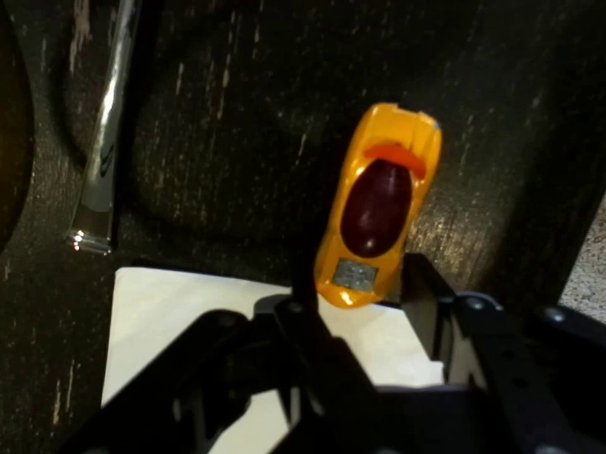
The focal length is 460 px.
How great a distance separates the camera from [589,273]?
2.211 ft

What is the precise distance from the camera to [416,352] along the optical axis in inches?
7.67

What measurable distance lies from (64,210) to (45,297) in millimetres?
37

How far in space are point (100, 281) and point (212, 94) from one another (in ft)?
0.27

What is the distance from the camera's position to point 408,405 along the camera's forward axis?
92 millimetres

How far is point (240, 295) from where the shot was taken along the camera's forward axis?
0.18m

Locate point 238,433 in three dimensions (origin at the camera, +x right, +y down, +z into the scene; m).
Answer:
(-0.029, 0.091, 0.201)

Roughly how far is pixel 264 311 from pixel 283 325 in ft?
0.05

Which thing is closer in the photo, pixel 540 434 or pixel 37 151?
pixel 540 434

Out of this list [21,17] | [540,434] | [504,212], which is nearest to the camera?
[540,434]

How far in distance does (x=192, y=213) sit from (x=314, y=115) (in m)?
0.06

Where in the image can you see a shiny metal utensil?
[100, 164]

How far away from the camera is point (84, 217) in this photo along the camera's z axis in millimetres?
166

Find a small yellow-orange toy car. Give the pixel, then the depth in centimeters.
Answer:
[376,208], 14.5 centimeters

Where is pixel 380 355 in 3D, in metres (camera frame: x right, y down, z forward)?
(0.032, 0.054, 0.194)

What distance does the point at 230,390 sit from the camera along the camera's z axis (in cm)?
11.6

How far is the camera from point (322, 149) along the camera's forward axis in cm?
16.6

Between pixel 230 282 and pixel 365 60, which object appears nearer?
pixel 365 60

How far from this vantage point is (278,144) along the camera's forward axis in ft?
0.54
